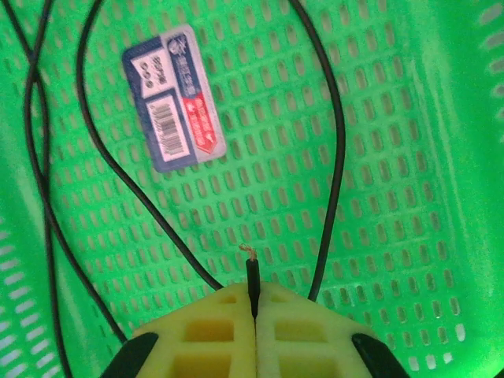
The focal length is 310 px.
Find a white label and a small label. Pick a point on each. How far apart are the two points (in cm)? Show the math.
White label: at (163, 113), depth ≈ 13.2 cm
Small label: at (163, 67), depth ≈ 12.8 cm
Offset in the image plane ≈ 1.9 cm
Depth offset = 13.2 - 12.8 = 0.4 cm
Distance = √(offset in the image plane² + depth offset²) = √(1.9² + 0.4²) = 1.9 cm
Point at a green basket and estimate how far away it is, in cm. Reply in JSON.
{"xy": [415, 268], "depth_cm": 11.9}
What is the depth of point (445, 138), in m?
0.107
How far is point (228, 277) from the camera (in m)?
0.140
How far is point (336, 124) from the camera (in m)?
0.115
